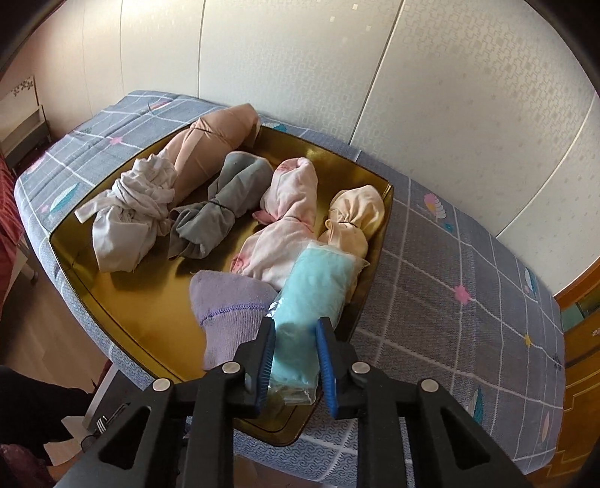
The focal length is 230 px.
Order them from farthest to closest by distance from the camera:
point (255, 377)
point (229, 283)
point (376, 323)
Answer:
1. point (376, 323)
2. point (229, 283)
3. point (255, 377)

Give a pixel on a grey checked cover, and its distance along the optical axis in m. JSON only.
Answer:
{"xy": [450, 285], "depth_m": 0.290}

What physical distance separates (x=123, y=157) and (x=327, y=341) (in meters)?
0.438

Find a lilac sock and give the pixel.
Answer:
[229, 312]

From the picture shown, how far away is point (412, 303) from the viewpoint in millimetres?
260

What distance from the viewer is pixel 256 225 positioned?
0.240m

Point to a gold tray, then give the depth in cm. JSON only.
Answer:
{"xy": [131, 300], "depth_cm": 17.4}

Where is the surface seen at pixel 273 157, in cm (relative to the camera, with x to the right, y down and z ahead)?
(-2.8, -14.9, 31.2)

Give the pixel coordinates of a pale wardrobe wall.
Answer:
(413, 83)

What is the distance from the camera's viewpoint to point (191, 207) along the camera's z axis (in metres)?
0.197

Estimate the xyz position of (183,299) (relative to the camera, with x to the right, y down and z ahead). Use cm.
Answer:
(-9.8, 3.5, 18.6)

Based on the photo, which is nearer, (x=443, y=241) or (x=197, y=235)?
(x=197, y=235)

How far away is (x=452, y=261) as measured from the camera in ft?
1.041

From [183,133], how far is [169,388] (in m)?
0.294

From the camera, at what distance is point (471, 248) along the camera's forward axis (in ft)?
1.123

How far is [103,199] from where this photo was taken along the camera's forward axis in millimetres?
158

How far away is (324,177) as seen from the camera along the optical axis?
29.3 centimetres

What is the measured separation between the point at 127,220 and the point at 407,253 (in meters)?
0.344

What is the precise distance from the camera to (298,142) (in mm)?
288

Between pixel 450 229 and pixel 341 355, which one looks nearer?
pixel 341 355

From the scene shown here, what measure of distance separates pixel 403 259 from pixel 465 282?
0.136 m
